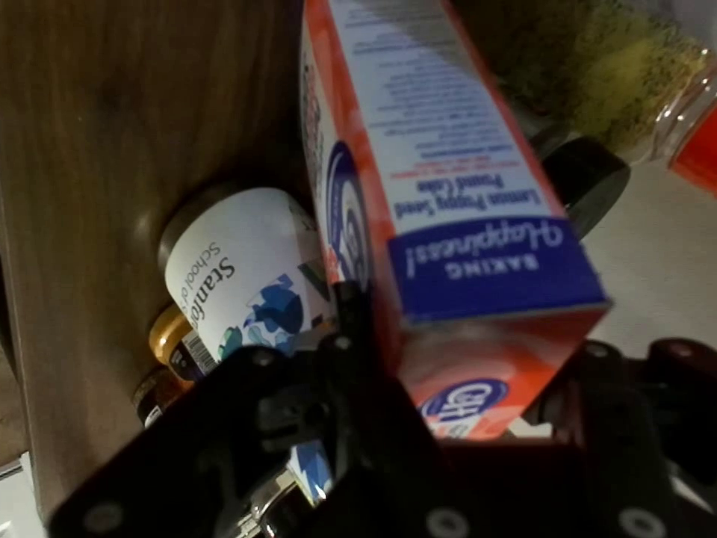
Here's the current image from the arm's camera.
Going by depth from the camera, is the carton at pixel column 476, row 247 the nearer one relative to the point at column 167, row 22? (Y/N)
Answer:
Y
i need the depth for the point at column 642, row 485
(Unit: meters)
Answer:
Approx. 0.079 m
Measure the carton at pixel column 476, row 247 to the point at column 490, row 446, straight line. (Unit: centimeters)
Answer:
Approx. 3.7 cm
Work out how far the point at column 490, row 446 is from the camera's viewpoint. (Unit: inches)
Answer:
Approx. 3.9 in
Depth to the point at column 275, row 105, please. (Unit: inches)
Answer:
Approx. 9.7 in
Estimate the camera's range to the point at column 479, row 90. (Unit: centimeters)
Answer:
Approx. 13.6 cm
